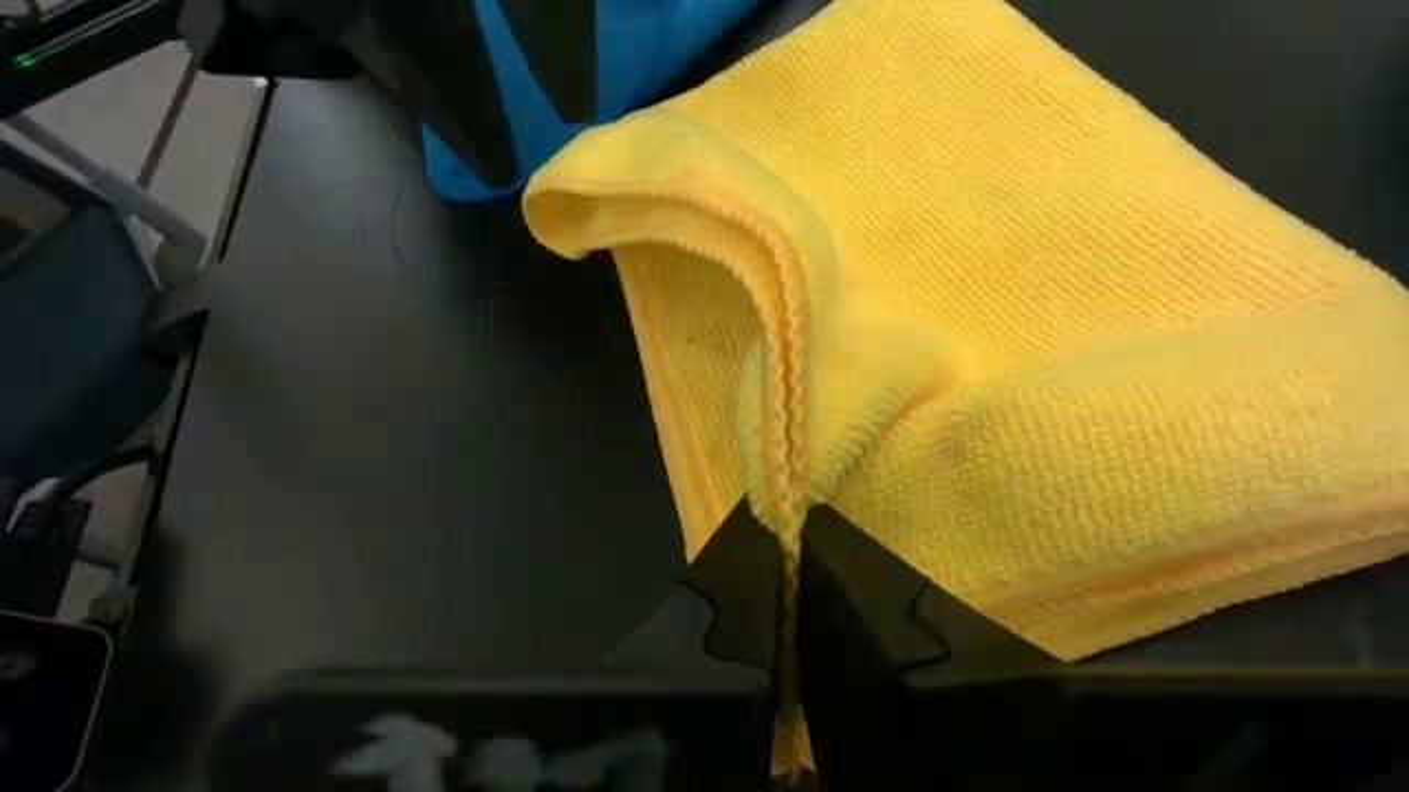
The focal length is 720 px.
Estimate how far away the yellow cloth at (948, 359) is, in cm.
15.2
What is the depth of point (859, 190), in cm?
18.8
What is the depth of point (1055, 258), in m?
0.162
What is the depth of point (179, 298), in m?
0.276
